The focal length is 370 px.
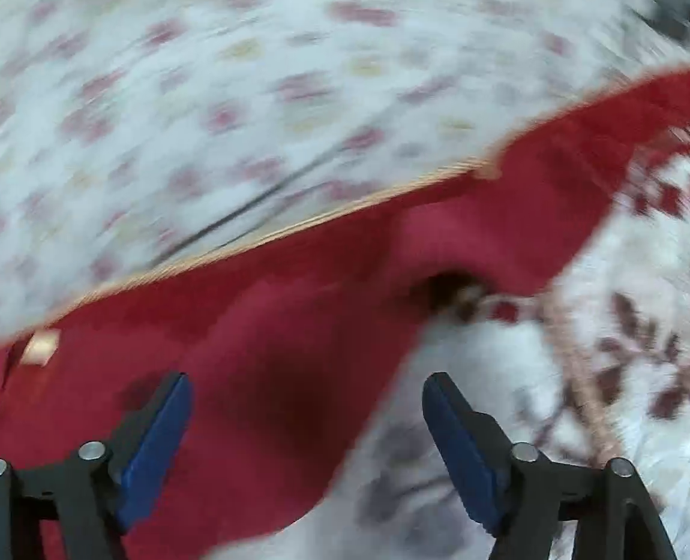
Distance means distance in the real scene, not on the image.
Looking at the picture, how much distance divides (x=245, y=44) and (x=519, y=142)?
240 mm

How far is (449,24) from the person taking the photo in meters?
0.257

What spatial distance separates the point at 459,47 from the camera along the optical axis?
263 millimetres

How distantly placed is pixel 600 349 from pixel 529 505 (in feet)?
0.558

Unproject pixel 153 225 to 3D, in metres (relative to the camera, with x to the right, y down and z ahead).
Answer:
(-0.163, -0.047, 0.284)

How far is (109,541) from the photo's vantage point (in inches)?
1.68

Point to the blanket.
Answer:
(613, 403)

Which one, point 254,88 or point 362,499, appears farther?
point 254,88

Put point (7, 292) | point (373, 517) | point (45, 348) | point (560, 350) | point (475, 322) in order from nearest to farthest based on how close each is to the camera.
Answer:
point (373, 517)
point (560, 350)
point (475, 322)
point (45, 348)
point (7, 292)

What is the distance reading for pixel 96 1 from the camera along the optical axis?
0.668 ft

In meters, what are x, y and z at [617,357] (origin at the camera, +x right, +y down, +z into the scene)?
(0.164, 0.045, 0.173)

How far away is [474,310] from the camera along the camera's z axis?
23.1 centimetres

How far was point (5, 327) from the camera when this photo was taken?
0.981 feet

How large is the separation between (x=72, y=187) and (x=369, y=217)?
268 mm

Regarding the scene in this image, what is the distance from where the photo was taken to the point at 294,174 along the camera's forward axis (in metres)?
0.287

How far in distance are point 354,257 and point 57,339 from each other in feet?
0.913

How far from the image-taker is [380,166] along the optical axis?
0.299 m

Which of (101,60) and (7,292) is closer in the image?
(101,60)
